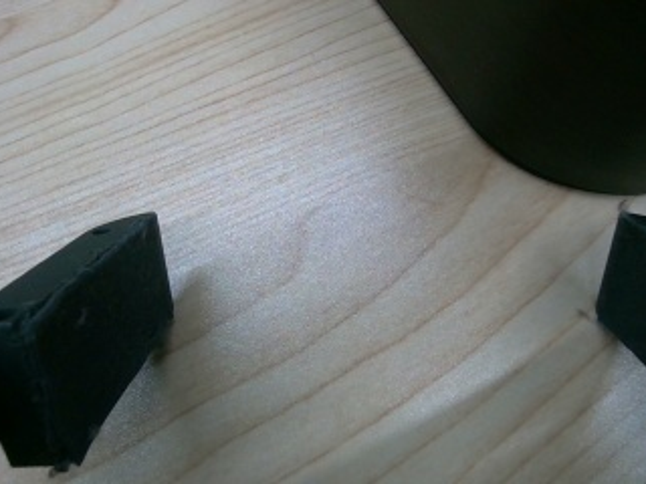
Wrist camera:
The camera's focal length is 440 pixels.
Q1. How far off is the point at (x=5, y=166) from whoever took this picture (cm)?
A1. Roughly 11.4 centimetres from the viewpoint.

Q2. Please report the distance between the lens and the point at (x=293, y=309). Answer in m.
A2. The camera is 0.098 metres from the point at (x=293, y=309).

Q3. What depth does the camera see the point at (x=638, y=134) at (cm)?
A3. The depth is 8.1 centimetres.

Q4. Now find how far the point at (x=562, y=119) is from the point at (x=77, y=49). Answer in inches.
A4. About 5.1 inches apart.

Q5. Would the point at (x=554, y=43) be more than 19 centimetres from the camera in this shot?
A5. no

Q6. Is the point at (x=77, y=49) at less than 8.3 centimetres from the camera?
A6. no

